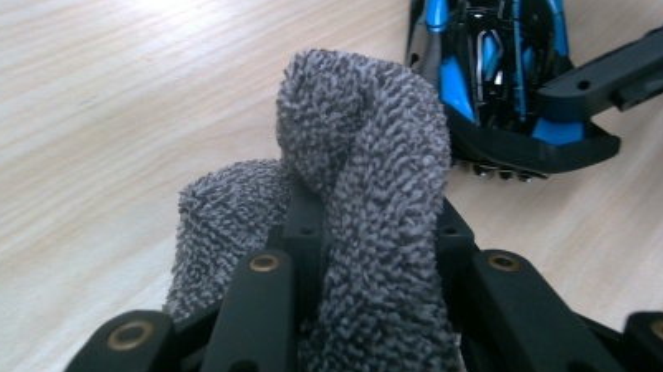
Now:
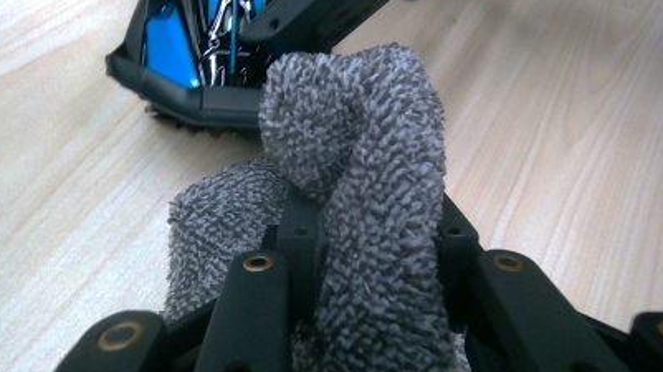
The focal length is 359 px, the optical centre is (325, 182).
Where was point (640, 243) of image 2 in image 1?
out of view
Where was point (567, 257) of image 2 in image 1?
out of view
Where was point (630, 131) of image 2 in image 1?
out of view
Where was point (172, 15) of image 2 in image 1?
[450, 64]
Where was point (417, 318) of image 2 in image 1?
moved
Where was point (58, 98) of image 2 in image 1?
hidden
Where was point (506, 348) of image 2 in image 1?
on the gripper
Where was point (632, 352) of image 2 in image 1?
on the gripper
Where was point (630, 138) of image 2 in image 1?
out of view
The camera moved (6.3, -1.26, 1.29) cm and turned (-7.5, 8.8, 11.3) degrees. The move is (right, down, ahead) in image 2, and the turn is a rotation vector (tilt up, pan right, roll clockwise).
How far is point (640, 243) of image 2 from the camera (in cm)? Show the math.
Match in image 1: out of view, so can't triangulate
Estimated depth ≈ 16.0 cm
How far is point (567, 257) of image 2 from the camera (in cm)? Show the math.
Match in image 1: out of view, so can't triangulate
Estimated depth ≈ 14.8 cm
